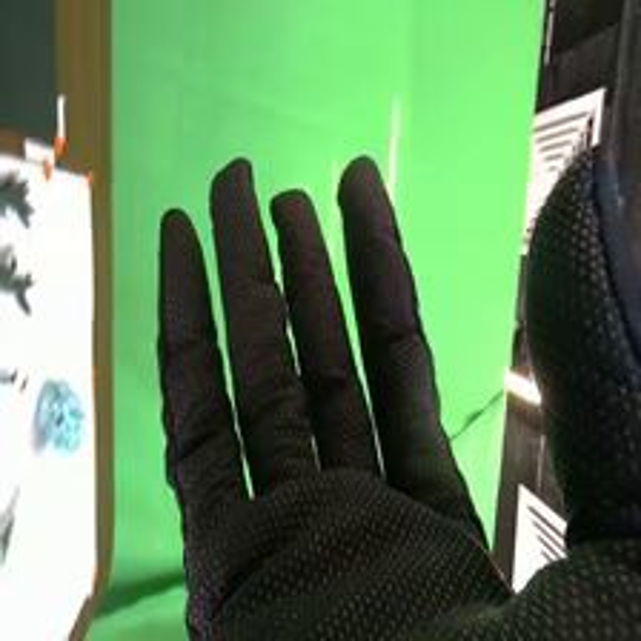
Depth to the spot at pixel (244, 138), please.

About 0.458 meters from the camera.

